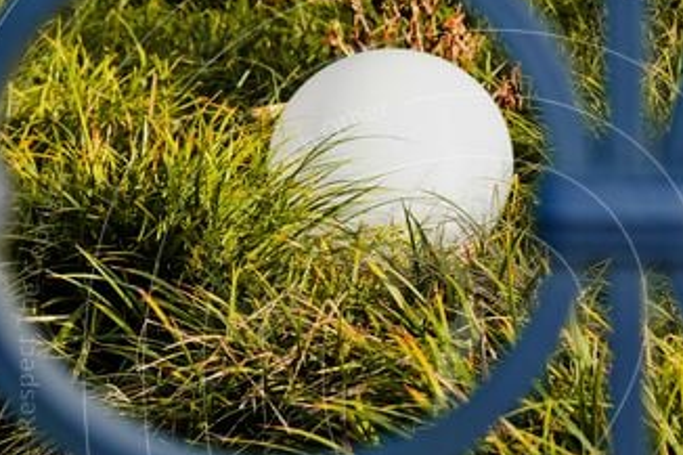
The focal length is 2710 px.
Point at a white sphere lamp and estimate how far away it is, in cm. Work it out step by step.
Location: (399, 143)
Edges: (283, 107), (512, 179)
Size in the image = √((512 − 283)² + (179 − 107)²) = 240 px
Actual size ≈ 39.0 cm
Distance from the camera = focal length × actual size ÷ size in the image = 2710 × 39.0 ÷ 240 = 440.4 cm
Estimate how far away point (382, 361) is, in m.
3.76
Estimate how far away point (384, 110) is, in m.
4.41
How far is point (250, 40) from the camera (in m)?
5.60
